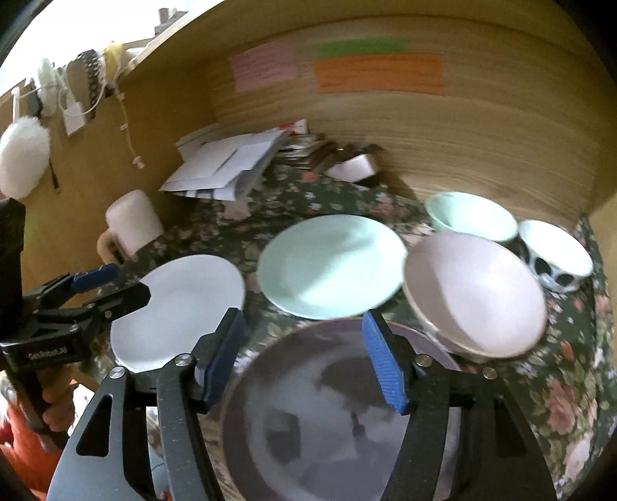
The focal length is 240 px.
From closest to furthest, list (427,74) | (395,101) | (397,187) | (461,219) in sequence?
(427,74) → (395,101) → (461,219) → (397,187)

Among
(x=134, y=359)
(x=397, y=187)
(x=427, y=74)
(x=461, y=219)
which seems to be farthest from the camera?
(x=397, y=187)

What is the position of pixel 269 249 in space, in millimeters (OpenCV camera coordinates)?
(-44, -8, 329)

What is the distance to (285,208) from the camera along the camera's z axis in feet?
1.152

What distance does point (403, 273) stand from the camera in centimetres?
19.7

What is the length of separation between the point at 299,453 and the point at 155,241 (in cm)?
34.7

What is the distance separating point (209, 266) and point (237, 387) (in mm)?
191

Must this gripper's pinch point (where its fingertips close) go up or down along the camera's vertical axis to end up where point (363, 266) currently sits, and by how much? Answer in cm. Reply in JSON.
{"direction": "up", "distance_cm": 2.3}

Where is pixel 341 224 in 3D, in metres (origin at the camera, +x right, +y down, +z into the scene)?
(0.059, -0.047, 0.349)

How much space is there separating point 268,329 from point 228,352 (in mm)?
157

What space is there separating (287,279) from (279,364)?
0.125 m

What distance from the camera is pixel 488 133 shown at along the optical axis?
240 millimetres

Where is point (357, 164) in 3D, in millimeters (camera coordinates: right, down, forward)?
(81, -133, 324)

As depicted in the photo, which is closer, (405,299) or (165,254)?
(405,299)

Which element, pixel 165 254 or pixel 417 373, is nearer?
pixel 417 373

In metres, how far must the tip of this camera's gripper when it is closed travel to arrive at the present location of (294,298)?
0.140

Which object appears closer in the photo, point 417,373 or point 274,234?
point 417,373

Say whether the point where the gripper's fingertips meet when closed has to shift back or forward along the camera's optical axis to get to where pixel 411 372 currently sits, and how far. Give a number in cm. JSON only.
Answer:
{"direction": "back", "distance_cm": 6.3}

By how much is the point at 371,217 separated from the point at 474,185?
0.192m

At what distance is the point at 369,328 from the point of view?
102 millimetres

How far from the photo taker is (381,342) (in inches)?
3.38

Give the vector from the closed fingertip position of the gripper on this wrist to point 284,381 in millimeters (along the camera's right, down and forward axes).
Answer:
(-16, 71, 55)

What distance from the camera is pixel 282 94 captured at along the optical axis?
36.6cm

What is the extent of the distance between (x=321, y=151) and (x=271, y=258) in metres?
0.188

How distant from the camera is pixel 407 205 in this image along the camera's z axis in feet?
1.094

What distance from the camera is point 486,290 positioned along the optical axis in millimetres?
205

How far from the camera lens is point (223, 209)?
0.380 m
